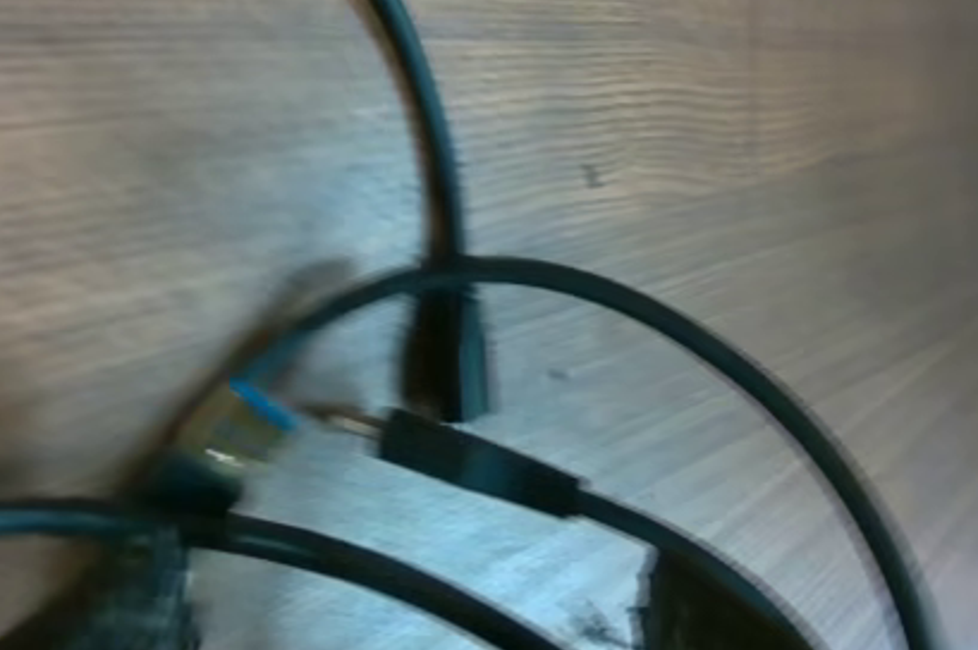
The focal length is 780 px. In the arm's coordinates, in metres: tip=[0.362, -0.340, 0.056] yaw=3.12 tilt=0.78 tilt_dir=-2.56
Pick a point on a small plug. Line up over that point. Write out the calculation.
Small plug: at (445, 385)
Going straight down, the gripper lands at: (206, 471)
Offset right in the image ≈ 0.062 m
Offset up in the image ≈ 0.010 m
Image right, in the arm's axes = (cos(yaw), sin(yaw)) = (cos(3.12), sin(3.12)) = (-1.000, 0.022)
Image up, in the arm's axes = (-sin(yaw), cos(yaw)) = (-0.022, -1.000)
Move = offset right * image right + offset up * image up = 0.062 * (-1.000, 0.022) + 0.010 * (-0.022, -1.000) = (-0.062, -0.009) m
New position = tip + move = (0.362, -0.340) + (-0.062, -0.009) = (0.300, -0.349) m
Length of the move = sqrt((-0.062)^2 + (-0.009)^2) = 0.063 m
Lined up before the move (within 0.02 m)? 0.063 >= 0.02, so no
